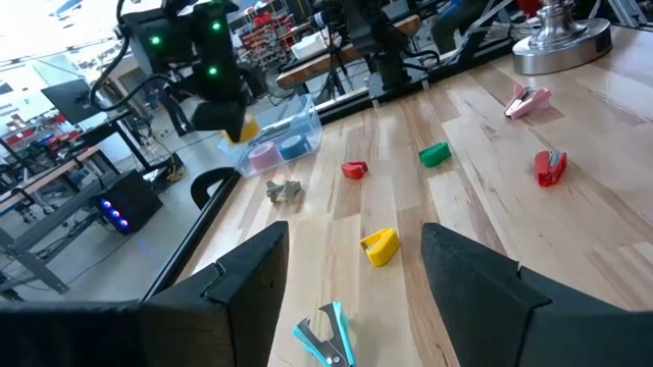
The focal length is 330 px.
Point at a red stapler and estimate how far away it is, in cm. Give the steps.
Location: (549, 159)
Edge pixels: (535, 168), (565, 168)
Apparent size = 565 - 535 = 30 px
Actual size: about 2.8 cm
Distance = focal length * actual size / apparent size = 330 * 2.8 / 30 = 30.8 cm
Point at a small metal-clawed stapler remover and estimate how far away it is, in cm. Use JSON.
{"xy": [332, 351], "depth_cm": 25.3}
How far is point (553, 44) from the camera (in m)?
0.50
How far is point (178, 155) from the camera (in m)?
4.58
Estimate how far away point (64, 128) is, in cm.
355.1
